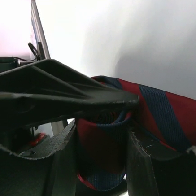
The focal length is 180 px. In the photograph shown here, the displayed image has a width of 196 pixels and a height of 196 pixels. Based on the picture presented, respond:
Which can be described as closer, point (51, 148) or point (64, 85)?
point (51, 148)

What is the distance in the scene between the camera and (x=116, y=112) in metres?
0.123

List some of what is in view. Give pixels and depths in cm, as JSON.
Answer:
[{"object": "coil", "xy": [101, 149], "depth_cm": 11.4}]

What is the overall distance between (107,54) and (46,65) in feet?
0.283

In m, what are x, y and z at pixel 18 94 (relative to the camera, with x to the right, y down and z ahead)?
(-0.044, -0.002, 0.096)

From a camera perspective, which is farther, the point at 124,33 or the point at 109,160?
the point at 124,33

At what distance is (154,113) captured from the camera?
4.85 inches

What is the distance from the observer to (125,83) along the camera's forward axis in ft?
0.466

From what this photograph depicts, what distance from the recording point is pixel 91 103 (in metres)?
0.112

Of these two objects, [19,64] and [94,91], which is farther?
[19,64]

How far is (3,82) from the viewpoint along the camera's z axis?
101mm

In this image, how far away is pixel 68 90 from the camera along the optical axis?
11.6 centimetres

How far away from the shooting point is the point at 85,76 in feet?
0.450

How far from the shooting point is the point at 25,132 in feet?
0.453

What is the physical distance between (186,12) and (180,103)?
0.190 feet

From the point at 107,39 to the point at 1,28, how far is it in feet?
1.912

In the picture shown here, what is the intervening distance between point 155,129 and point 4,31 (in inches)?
27.11

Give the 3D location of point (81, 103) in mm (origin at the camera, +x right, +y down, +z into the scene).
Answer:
(-11, 4, 110)
